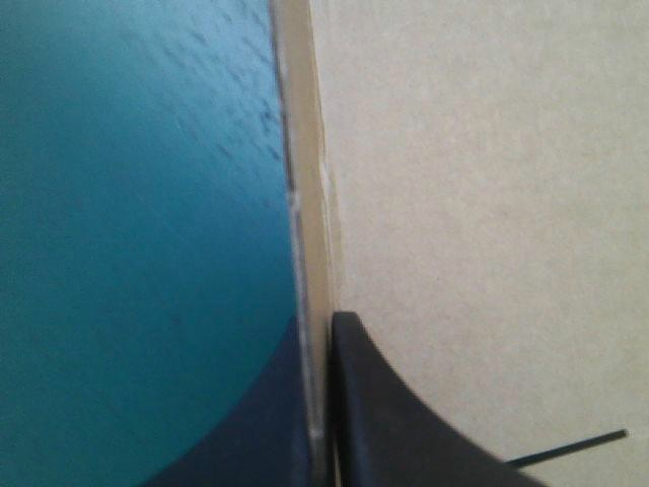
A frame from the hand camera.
> Give the depth of the spot at pixel column 217, row 170 relative to the camera.
About 254 millimetres from the camera.
> what is distance of the spot at pixel column 480, row 182 to the camera
238 millimetres from the camera.
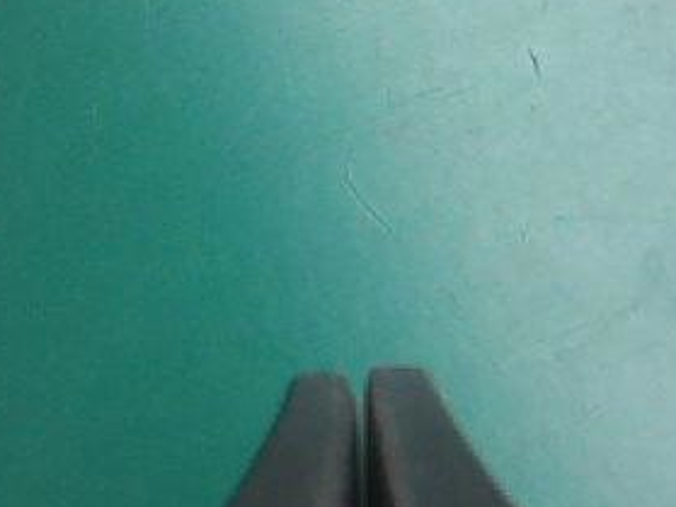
> Give the depth of the spot at pixel column 403, row 442 relative to the camera.
About 101 millimetres from the camera.
> what is distance of the spot at pixel column 408, row 144 to the camera
285 millimetres from the camera.
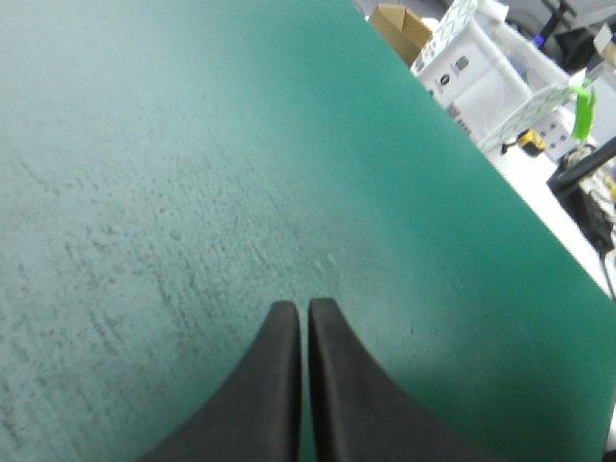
> Give the depth of the spot at pixel column 100, row 423 relative to the camera.
About 293 millimetres from the camera.
> what is distance of the spot at pixel column 405, row 142 to the camera
722 millimetres from the camera.
